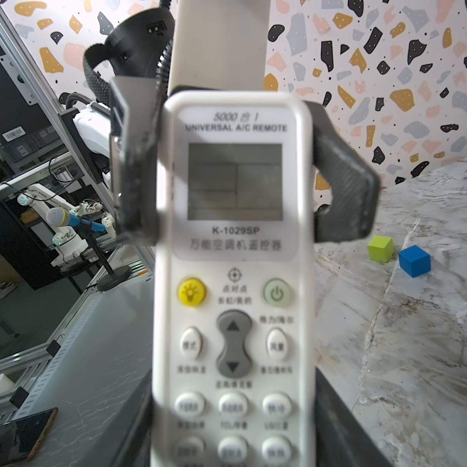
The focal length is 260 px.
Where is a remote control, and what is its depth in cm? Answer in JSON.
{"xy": [233, 365], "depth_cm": 7.6}
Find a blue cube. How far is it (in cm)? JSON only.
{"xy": [415, 261], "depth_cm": 39.6}
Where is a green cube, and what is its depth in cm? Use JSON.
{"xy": [381, 244], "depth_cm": 45.2}
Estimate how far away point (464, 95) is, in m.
0.619
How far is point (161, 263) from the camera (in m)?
0.079
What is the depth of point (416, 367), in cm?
30.7
